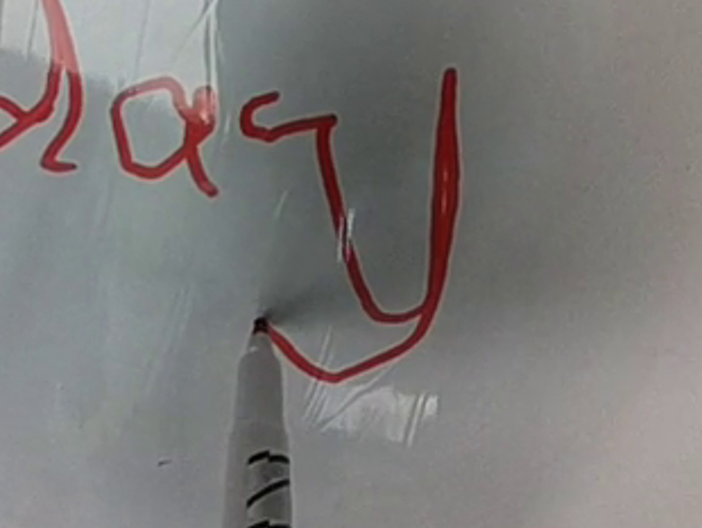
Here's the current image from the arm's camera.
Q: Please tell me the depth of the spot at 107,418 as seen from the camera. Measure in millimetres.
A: 176mm.
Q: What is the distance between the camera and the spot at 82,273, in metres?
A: 0.158m.
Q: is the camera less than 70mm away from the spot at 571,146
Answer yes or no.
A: No.
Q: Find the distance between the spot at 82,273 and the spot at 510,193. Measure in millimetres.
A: 89mm.
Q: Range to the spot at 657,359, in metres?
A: 0.168m.
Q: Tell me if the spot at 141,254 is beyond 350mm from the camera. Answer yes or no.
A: No.
